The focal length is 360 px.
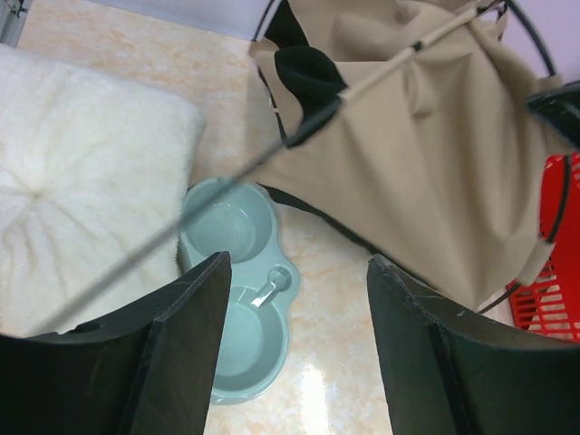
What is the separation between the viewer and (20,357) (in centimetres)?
4.4

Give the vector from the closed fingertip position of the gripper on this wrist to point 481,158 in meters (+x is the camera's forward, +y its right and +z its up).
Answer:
(0.177, 0.173, 0.075)

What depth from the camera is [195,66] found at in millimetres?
622

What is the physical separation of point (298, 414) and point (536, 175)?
15.74 inches

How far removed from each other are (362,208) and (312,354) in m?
0.260

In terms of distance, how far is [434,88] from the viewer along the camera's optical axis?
0.317 m

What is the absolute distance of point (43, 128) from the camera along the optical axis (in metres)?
0.389

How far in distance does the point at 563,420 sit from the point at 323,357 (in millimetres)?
498

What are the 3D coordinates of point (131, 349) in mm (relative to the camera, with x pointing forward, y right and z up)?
(65, -30, -24)

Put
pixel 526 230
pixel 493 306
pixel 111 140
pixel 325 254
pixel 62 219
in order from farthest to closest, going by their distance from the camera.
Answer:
1. pixel 493 306
2. pixel 325 254
3. pixel 111 140
4. pixel 62 219
5. pixel 526 230

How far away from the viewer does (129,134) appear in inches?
16.23

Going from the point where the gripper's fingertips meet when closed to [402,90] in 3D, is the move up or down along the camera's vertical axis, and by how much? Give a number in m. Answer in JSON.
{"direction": "up", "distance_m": 0.129}

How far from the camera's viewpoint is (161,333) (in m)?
0.078

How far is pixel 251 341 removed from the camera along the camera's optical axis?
0.476 m

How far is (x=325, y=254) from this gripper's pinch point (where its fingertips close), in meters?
0.427

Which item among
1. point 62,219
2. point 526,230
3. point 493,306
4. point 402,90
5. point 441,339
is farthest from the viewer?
point 493,306

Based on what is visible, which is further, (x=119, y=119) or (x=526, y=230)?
(x=119, y=119)

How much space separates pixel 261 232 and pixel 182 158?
0.152 meters

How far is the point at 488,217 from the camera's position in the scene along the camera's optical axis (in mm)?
338

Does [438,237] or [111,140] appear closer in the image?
[438,237]

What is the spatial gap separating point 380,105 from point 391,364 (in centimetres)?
24.0

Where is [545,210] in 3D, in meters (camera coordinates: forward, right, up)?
(0.599, 0.428, 0.013)

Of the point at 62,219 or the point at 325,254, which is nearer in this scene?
the point at 62,219

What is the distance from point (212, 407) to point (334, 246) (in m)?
0.291

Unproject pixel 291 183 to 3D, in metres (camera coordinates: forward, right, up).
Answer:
(0.361, -0.003, 0.035)

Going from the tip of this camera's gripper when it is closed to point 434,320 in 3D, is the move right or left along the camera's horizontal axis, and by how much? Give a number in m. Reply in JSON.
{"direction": "right", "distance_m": 0.031}

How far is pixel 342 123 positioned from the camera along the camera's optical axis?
0.981 feet
